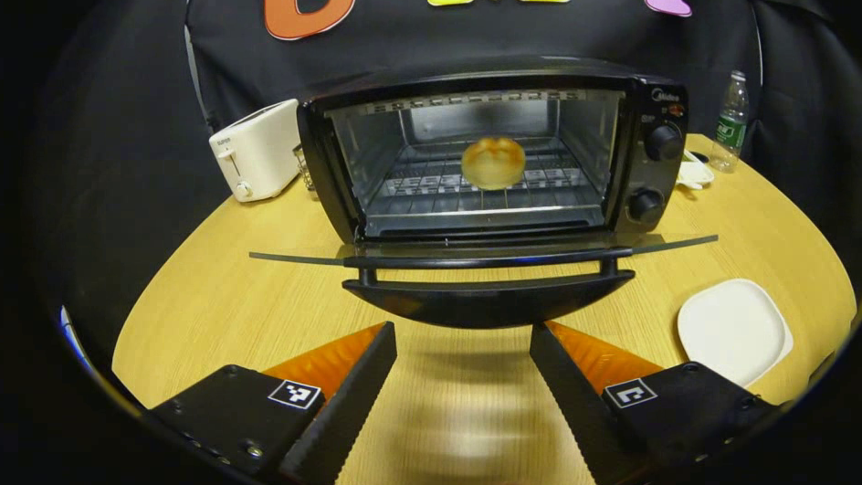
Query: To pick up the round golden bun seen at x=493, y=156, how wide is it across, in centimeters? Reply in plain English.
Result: The span of the round golden bun seen at x=493, y=156 from edge to edge is 6.4 centimeters.
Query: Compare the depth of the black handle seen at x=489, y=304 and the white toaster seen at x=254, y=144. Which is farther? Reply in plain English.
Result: For the black handle seen at x=489, y=304 versus the white toaster seen at x=254, y=144, the deeper object is the white toaster.
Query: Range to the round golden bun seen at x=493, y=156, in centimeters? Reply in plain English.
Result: The round golden bun seen at x=493, y=156 has a depth from the camera of 28.2 centimeters.
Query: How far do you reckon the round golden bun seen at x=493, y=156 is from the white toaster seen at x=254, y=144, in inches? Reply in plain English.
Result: Between the round golden bun seen at x=493, y=156 and the white toaster seen at x=254, y=144, the distance is 14.7 inches.
